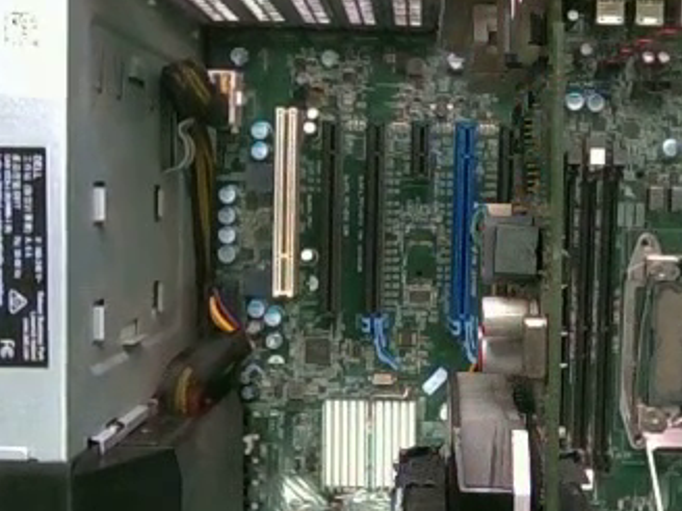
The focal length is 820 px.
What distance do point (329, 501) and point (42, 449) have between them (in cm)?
17.2

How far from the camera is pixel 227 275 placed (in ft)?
1.273

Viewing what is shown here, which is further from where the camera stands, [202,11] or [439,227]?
[439,227]

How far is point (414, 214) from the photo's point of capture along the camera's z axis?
0.382m

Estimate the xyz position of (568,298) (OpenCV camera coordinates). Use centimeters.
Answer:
(10.7, 2.0, 37.6)

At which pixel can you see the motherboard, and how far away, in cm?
(383,252), 38.4 cm

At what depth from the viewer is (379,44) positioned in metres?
0.379

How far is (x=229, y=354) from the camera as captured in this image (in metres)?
0.339

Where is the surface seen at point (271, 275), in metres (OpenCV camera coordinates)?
(-0.031, 0.009, 0.386)

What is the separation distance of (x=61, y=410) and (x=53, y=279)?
0.039m

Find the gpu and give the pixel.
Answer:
[491, 449]

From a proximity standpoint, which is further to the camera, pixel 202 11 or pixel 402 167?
pixel 402 167

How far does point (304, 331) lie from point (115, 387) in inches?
4.54

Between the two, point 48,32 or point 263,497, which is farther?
point 263,497

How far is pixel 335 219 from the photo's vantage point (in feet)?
1.261

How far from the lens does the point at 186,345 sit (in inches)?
14.72

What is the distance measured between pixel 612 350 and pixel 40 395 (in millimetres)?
248

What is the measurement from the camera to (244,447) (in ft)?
1.287

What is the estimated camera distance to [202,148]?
1.203ft
